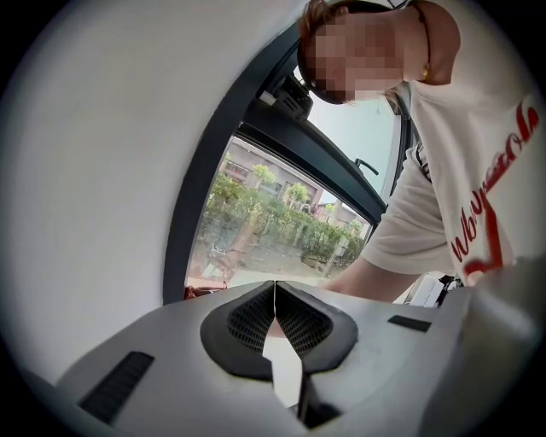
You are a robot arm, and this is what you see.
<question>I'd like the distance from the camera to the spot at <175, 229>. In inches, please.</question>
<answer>Around 8 in.</answer>
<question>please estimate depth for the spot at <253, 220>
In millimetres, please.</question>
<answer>Close to 416 mm.</answer>
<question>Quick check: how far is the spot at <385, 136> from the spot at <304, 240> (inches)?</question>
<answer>They're about 31 in apart.</answer>
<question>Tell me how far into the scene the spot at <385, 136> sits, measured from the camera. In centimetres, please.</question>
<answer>It's roughly 56 cm from the lens.</answer>
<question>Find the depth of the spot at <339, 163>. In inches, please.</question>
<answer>14 in or so.</answer>
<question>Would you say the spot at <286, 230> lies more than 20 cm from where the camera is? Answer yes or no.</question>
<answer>yes</answer>
